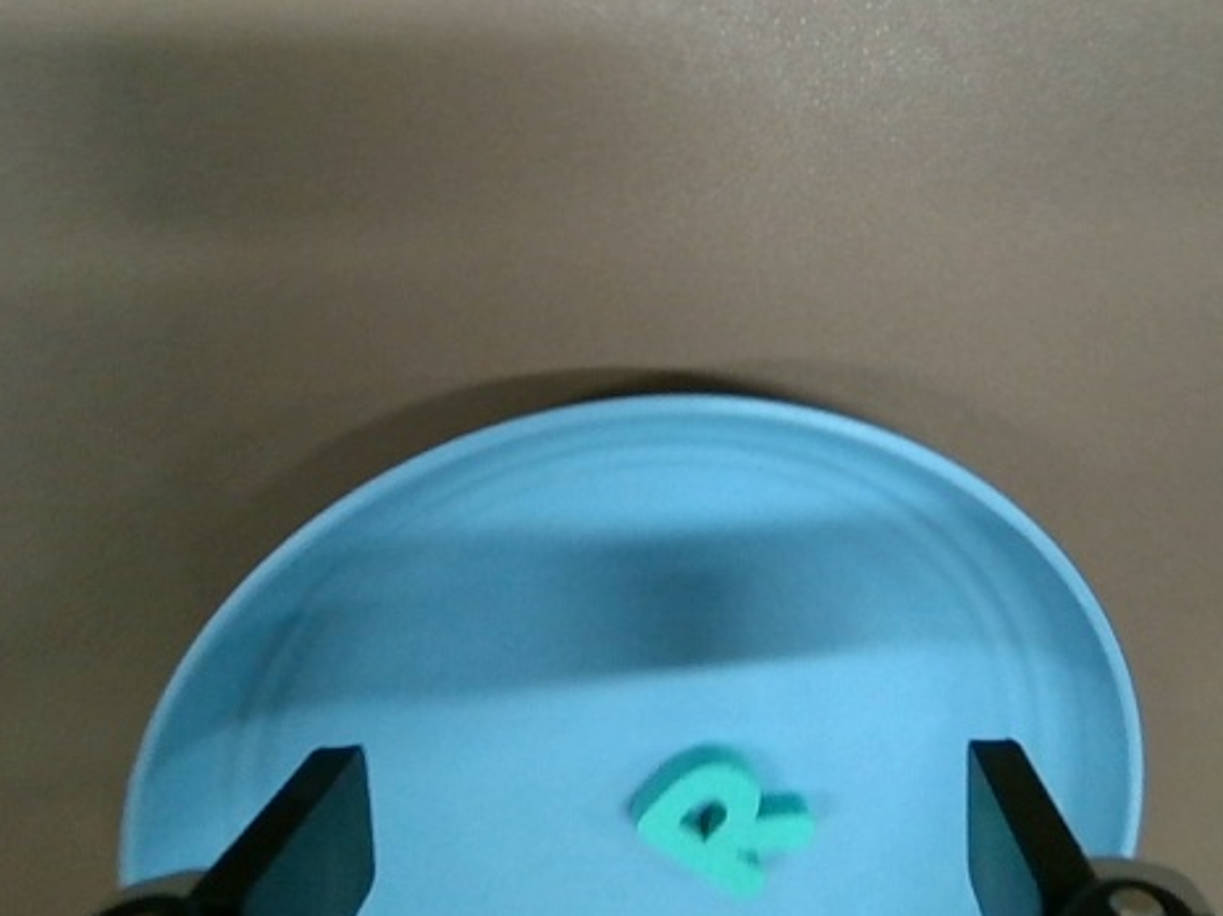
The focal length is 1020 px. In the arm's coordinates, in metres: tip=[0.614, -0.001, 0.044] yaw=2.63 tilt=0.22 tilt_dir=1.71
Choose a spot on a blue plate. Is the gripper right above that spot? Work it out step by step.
Blue plate: at (583, 594)
Going straight down, the gripper lands at: (653, 626)
Error right in the picture ~ -0.014 m
Error up in the picture ~ 0.008 m
Picture right, in the arm's axes = (cos(yaw), sin(yaw)) = (cos(2.63), sin(2.63)) = (-0.872, 0.490)
Picture up, in the arm's axes = (-sin(yaw), cos(yaw)) = (-0.490, -0.872)
Move = error right * picture right + error up * picture up = -0.014 * (-0.872, 0.490) + 0.008 * (-0.490, -0.872) = (0.008, -0.014) m
Target = tip + move = (0.614, -0.001) + (0.008, -0.014) = (0.622, -0.015) m
Distance to move = sqrt(0.008**2 + (-0.014)**2) = 0.016 m
Lined up (within 0.02 m)? 0.016 < 0.02, so yes
